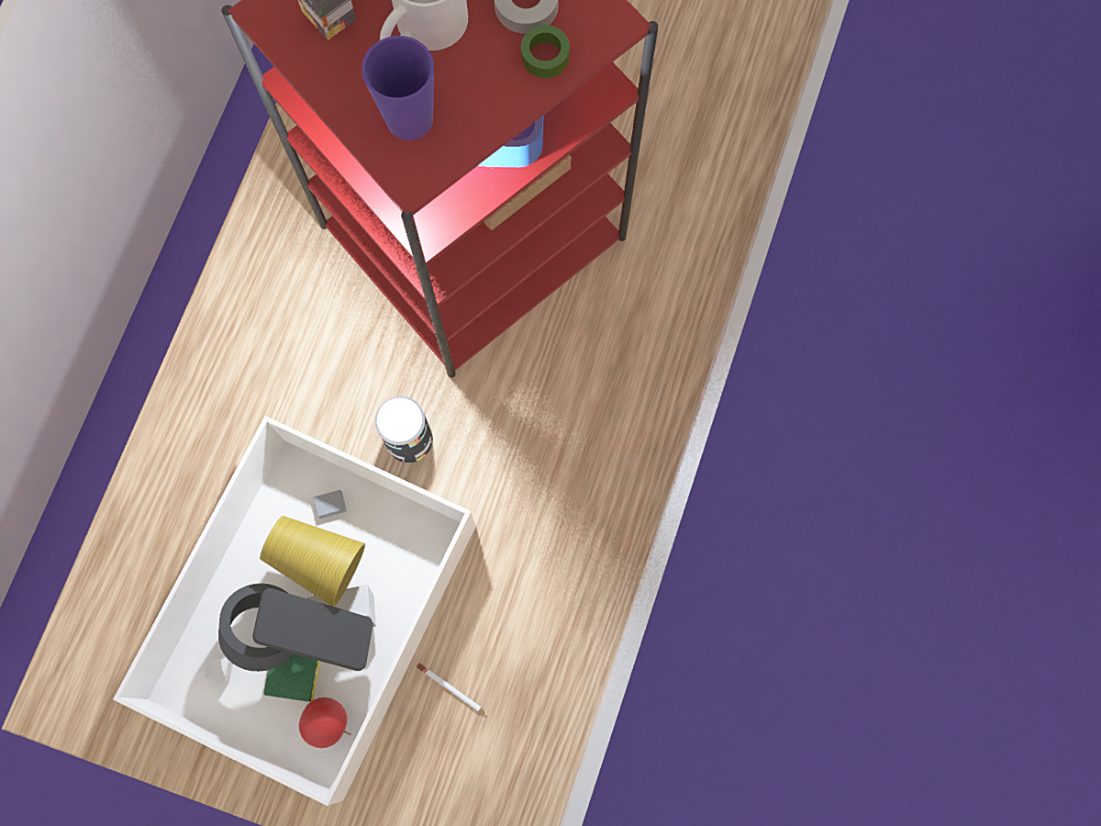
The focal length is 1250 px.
How much distance lies between the cup at <401, 78> and the can at <404, 429>, point to point?
Answer:
0.54 m
Range to the spot at <405, 49>?
Answer:
1.18 m
Please determine how far apart the spot at <195, 548> and the block at <218, 669> are.
Answer:
0.17 m
How far away from the viewer does the cup at <401, 78> sit?
Answer:
1.22 m
